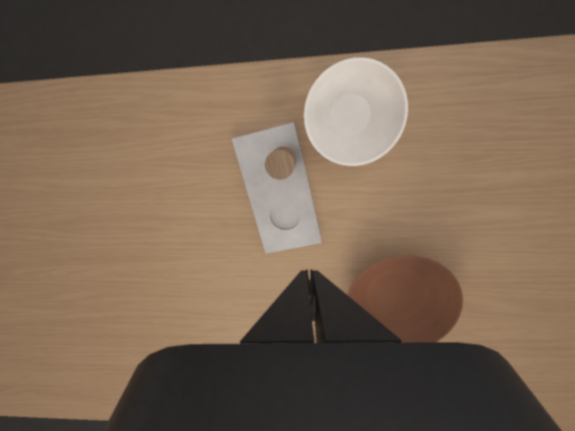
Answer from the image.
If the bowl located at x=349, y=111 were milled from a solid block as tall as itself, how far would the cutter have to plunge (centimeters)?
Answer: 5.2 cm
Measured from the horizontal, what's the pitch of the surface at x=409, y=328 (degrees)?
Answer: 34 degrees
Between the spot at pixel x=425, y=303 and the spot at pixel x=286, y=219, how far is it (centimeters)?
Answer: 28.3 cm
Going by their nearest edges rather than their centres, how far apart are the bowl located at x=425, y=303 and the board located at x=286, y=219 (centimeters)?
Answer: 7.6 cm
